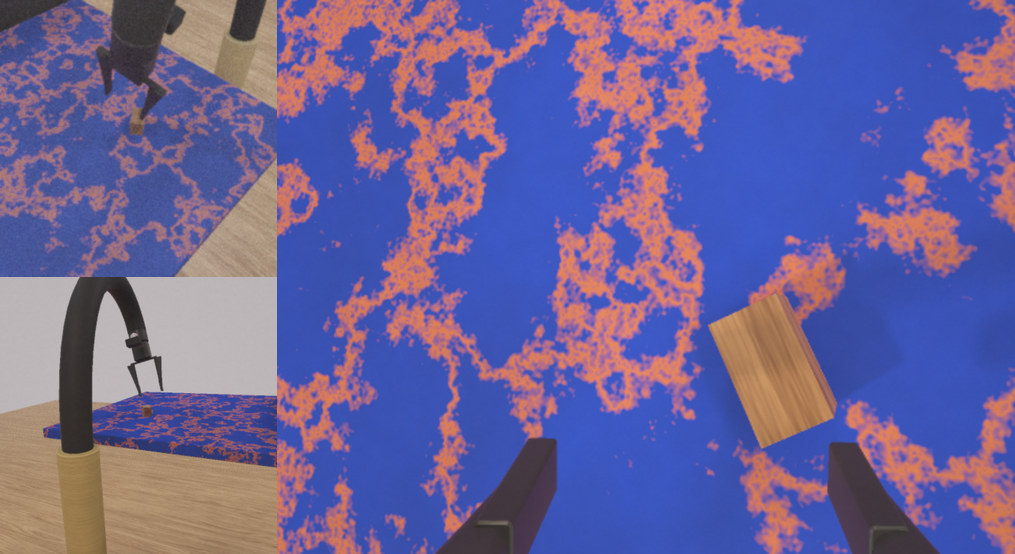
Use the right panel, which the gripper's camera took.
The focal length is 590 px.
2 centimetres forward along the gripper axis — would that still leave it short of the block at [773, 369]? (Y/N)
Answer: Y
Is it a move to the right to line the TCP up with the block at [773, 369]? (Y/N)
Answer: Y
